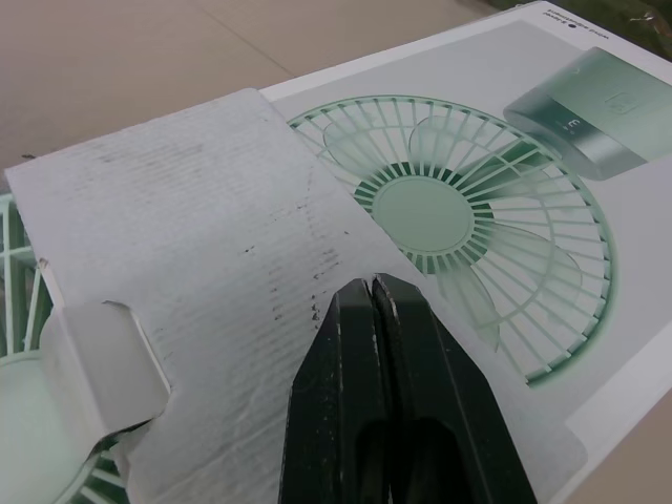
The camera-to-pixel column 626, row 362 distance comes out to 4 inches.
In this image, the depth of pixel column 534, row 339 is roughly 4 inches.
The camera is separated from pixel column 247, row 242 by 4 inches.
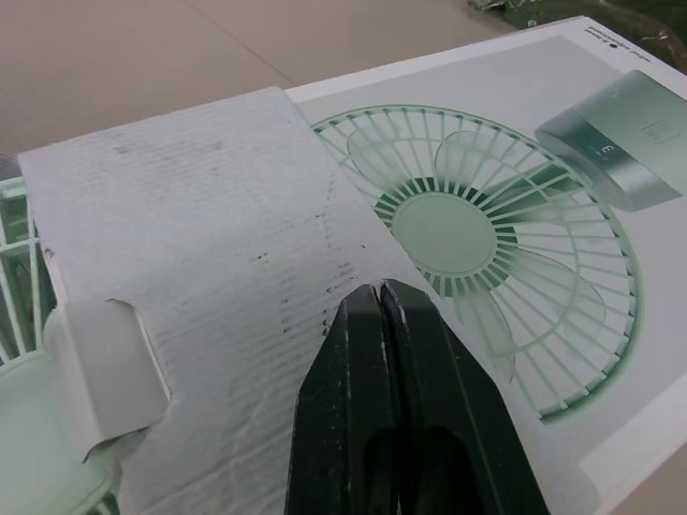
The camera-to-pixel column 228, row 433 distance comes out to 3 inches.
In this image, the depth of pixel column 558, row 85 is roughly 7 inches.
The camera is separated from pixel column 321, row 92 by 6 inches.
